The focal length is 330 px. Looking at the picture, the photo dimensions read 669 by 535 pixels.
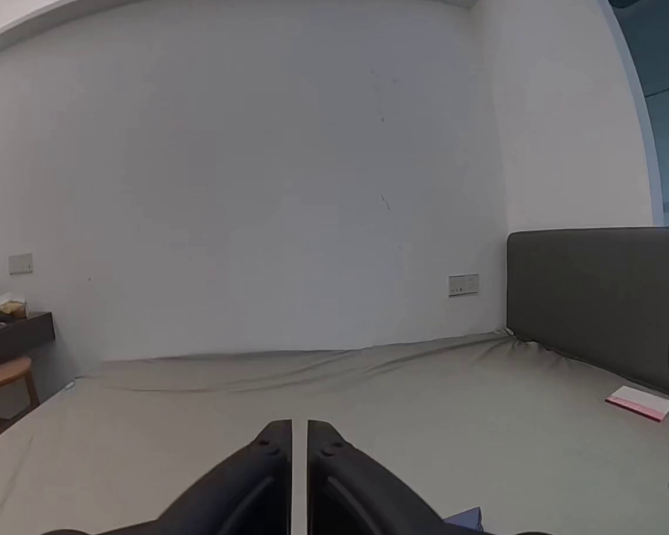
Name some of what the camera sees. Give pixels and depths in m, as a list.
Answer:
- bed (438, 413): 0.838 m

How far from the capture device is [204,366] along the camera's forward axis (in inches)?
48.57

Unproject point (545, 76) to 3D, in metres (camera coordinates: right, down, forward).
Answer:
(0.967, -0.859, 1.158)

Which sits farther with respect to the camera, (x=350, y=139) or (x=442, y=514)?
(x=350, y=139)

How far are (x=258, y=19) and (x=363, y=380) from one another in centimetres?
169.7

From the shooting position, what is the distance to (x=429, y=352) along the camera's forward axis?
1.363m

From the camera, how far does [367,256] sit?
1461mm

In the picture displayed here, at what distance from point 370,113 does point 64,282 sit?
1.644 meters

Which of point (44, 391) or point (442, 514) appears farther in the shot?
point (44, 391)

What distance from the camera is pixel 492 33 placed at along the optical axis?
141.3 centimetres

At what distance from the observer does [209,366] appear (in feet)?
4.087

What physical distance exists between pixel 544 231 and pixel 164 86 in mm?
1834

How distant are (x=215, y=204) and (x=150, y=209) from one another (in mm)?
299

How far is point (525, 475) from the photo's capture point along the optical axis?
524 mm

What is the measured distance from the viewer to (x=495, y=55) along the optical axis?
144.6 cm

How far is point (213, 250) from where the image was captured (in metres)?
1.342

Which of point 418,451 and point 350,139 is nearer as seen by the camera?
point 418,451

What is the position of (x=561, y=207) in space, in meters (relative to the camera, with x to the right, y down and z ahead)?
(0.985, -0.265, 1.225)
